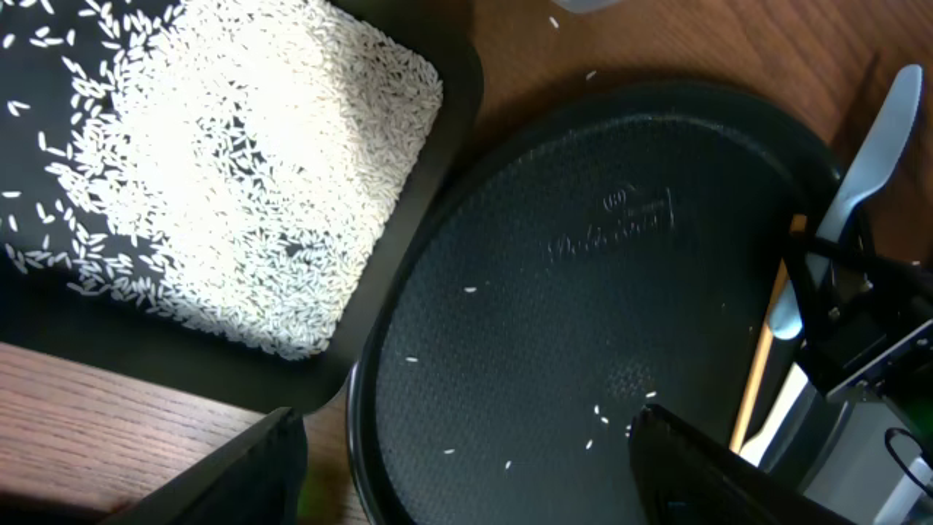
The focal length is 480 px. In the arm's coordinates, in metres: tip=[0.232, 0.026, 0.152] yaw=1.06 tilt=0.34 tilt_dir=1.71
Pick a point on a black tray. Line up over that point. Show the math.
Black tray: at (95, 333)
Where the gripper would land: (386, 255)
Offset right in the picture ≈ -0.128 m
Offset up in the picture ≈ -0.025 m
Picture right, in the arm's axes = (cos(yaw), sin(yaw)) = (cos(1.06), sin(1.06)) = (0.489, 0.872)
Picture up, in the arm's axes = (-sin(yaw), cos(yaw)) = (-0.872, 0.489)
Move = offset right * picture right + offset up * picture up = -0.128 * (0.489, 0.872) + (-0.025) * (-0.872, 0.489) = (-0.041, -0.124) m
Goal = tip + move = (0.232, 0.026) + (-0.041, -0.124) = (0.191, -0.098) m
Length of the move = sqrt((-0.041)^2 + (-0.124)^2) = 0.131 m
Lined up before moving (within 0.02 m)? 0.131 >= 0.02, so no
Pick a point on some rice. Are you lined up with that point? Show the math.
Rice: at (241, 165)
Where the gripper would land: (386, 255)
Offset right in the picture ≈ -0.064 m
Offset up in the picture ≈ 0.045 m
Picture right, in the arm's axes = (cos(yaw), sin(yaw)) = (cos(1.06), sin(1.06)) = (0.489, 0.872)
Picture up, in the arm's axes = (-sin(yaw), cos(yaw)) = (-0.872, 0.489)
Move = offset right * picture right + offset up * picture up = -0.064 * (0.489, 0.872) + 0.045 * (-0.872, 0.489) = (-0.071, -0.034) m
Goal = tip + move = (0.232, 0.026) + (-0.071, -0.034) = (0.161, -0.008) m
Length of the move = sqrt((-0.071)^2 + (-0.034)^2) = 0.079 m
Lined up (within 0.02 m)? 0.079 >= 0.02, so no
